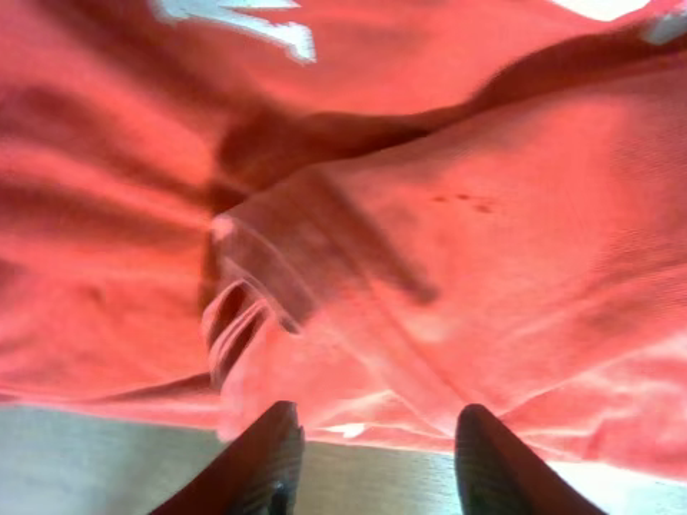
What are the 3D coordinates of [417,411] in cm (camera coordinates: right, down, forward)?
(2.6, 5.3, 15.8)

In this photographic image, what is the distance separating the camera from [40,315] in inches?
6.80

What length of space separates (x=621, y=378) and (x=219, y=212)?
0.497 feet

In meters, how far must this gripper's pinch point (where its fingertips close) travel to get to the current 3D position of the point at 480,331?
0.063

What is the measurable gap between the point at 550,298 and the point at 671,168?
4.9 cm

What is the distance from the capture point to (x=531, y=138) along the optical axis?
11.9 cm

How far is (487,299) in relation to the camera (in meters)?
0.140

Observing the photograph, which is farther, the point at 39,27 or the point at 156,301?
the point at 156,301

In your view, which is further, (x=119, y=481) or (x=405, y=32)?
(x=119, y=481)

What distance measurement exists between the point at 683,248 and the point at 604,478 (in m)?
0.130

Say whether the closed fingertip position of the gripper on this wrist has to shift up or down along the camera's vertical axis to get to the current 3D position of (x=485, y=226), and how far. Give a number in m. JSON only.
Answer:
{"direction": "up", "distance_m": 0.043}

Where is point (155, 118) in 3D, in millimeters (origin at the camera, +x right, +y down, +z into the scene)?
(-55, -41, 141)

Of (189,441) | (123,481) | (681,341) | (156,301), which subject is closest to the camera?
(681,341)

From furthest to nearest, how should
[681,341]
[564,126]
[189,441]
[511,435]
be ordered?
[189,441] > [681,341] > [564,126] > [511,435]

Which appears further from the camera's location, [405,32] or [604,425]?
[604,425]

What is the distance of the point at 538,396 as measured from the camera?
16.8cm

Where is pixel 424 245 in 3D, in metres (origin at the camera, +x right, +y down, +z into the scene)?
(0.024, -0.003, 0.133)

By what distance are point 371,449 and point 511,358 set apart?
0.098 metres

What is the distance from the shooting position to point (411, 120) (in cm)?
13.1

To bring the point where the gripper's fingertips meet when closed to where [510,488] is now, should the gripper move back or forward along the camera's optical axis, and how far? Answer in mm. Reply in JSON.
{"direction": "back", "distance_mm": 34}

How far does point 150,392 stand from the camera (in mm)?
196

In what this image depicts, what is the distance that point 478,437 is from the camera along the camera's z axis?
7.6cm

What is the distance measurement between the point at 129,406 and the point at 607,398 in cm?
19.4

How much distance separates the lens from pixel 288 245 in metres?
0.128

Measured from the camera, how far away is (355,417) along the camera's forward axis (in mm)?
183

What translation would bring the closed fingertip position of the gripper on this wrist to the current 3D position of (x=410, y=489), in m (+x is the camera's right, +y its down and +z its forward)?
(0.026, 0.080, 0.131)
